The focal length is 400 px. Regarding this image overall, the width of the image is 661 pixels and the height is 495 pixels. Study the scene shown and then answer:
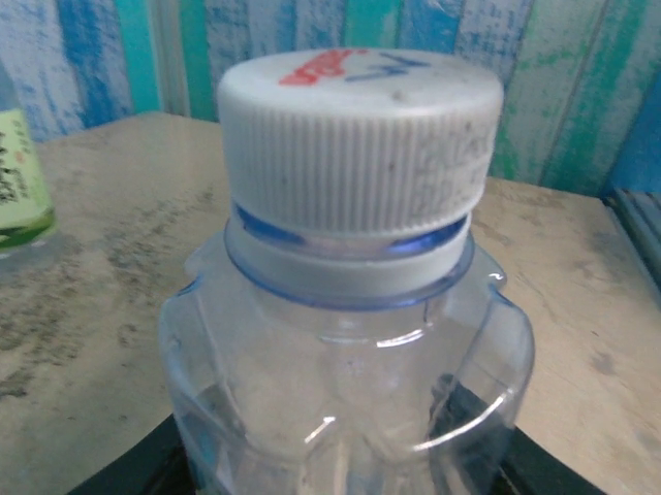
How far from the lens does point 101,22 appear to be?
1.912 feet

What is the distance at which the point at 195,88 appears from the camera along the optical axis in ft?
2.37

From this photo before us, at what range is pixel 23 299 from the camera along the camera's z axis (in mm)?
273

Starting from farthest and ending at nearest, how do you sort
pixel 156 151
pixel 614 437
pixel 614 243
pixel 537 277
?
pixel 156 151, pixel 614 243, pixel 537 277, pixel 614 437

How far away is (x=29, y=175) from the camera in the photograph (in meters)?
0.27

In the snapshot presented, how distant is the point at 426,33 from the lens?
0.55 meters

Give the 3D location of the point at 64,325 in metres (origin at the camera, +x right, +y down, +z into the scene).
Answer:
(-0.172, 0.050, 0.256)

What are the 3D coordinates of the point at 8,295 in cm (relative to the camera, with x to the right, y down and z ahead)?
(-22.4, 3.3, 27.6)

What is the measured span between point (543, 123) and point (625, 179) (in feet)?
0.46

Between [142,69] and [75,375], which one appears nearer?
[75,375]

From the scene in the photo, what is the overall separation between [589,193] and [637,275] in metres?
0.25

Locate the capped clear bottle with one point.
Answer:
(351, 392)

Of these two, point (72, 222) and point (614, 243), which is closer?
point (72, 222)

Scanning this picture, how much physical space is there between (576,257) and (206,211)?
1.199 ft

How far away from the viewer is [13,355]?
233 mm

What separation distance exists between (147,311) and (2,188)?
0.12 meters

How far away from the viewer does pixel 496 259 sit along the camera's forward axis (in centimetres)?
36.9

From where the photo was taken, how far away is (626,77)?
497 mm
